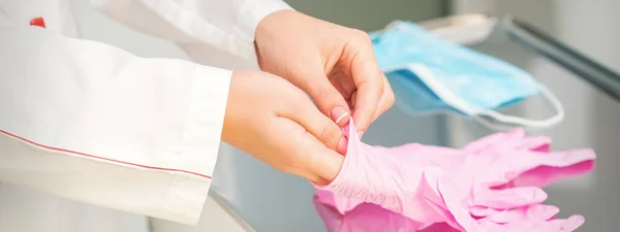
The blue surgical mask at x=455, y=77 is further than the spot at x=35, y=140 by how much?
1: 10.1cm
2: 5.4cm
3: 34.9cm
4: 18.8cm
3
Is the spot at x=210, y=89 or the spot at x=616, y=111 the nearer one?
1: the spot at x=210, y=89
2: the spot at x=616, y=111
1
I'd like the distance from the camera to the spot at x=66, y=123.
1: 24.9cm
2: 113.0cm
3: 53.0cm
3
